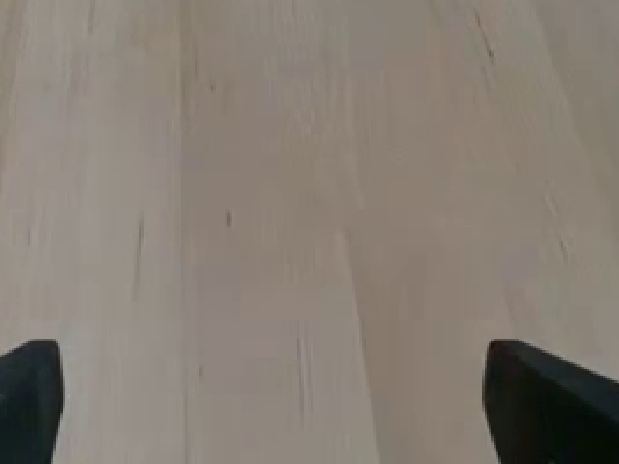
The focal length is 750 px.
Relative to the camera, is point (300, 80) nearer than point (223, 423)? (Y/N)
N
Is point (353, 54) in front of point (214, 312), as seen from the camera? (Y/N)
N
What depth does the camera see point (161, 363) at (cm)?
17.1 centimeters
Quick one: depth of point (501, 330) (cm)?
21.4 centimeters
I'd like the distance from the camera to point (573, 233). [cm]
24.5 centimeters
